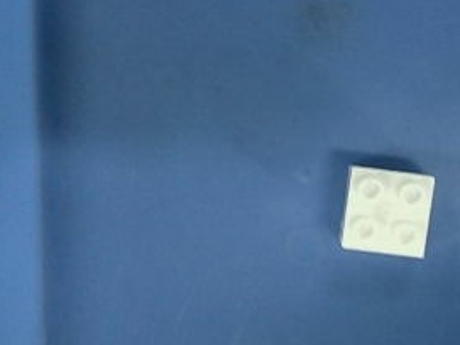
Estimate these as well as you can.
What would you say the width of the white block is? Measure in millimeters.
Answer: 32 millimetres.
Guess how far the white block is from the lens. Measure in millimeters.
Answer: 299 millimetres.
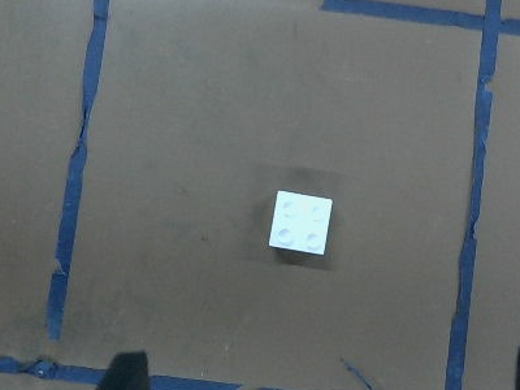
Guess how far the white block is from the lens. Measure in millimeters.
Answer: 338 millimetres.
